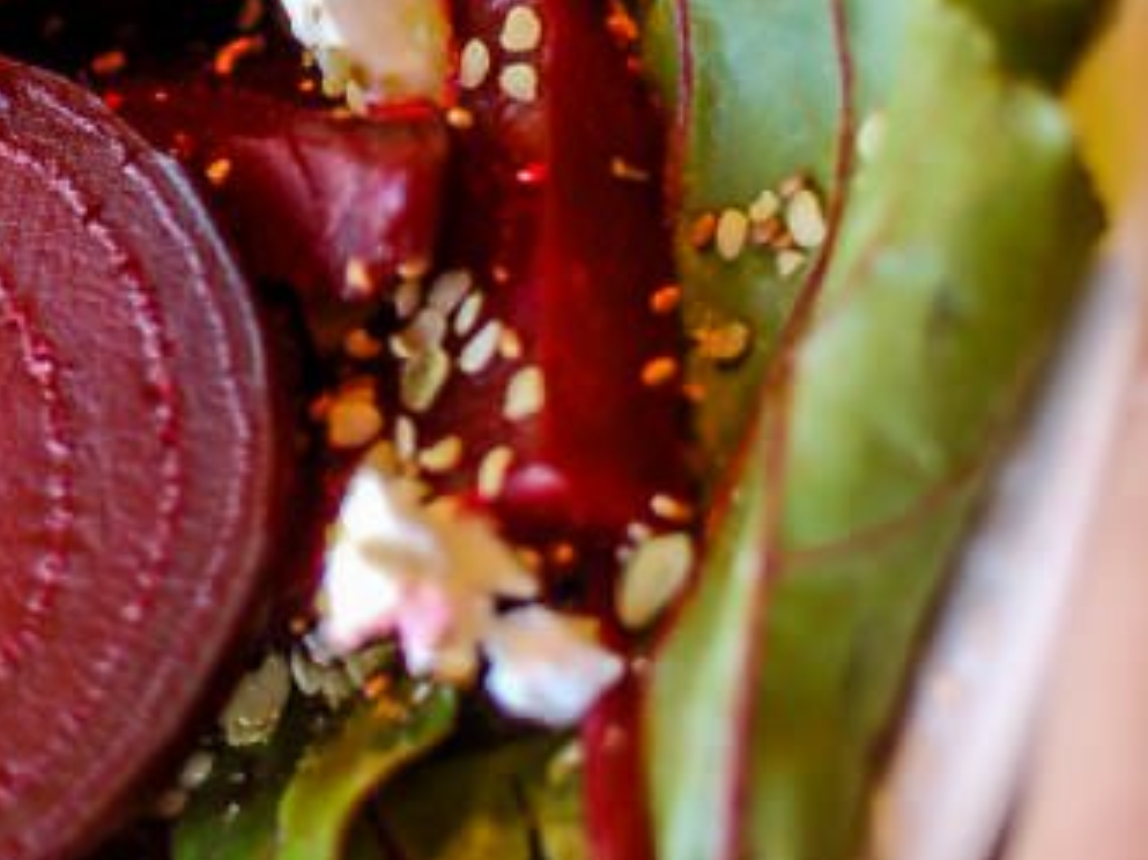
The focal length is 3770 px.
Quick check: width of the crumbled feta cheese at pixel (414, 577)?
Answer:
0.010 m
From where this photo was taken, how far away is the green leaf at pixel (841, 5)?
Answer:
0.217 m
